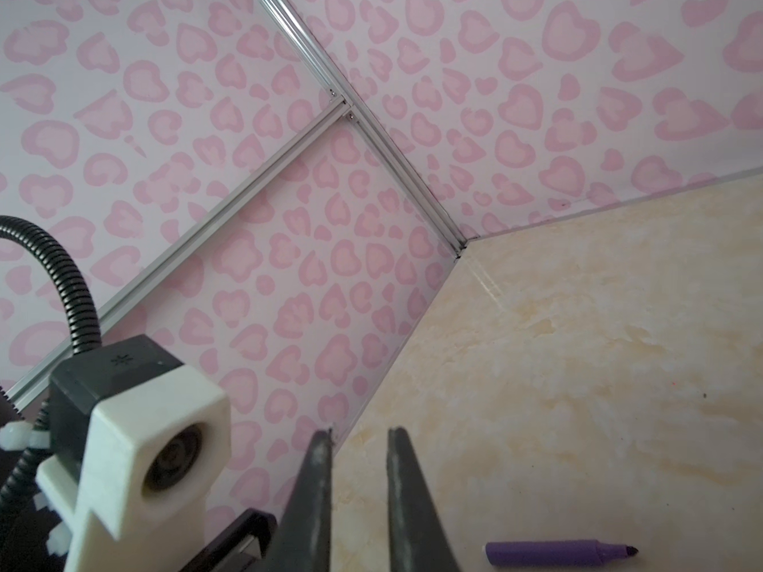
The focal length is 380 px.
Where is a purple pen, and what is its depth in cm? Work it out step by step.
Location: (559, 554)
Edges: (485, 553), (638, 553)
Span in pixels = 638 - 485 = 153 px
True span ≈ 11.6 cm
Distance from the camera = focal length · true span / span in pixels = 380 · 11.6 / 153 = 28.8 cm
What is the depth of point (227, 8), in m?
0.744
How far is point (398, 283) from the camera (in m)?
0.835
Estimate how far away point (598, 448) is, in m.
0.348
